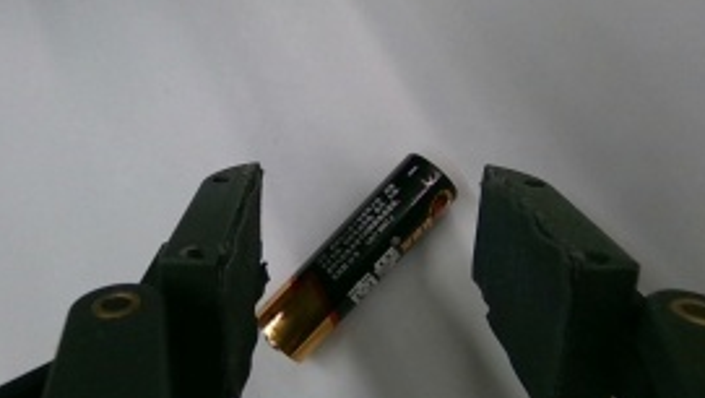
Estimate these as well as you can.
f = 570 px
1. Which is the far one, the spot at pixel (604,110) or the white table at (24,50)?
white table at (24,50)
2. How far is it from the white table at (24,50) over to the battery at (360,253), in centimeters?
12.3
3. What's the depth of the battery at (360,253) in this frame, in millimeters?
115
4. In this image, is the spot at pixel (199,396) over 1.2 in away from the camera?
yes
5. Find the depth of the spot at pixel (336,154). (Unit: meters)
0.137
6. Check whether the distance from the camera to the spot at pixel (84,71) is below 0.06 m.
no
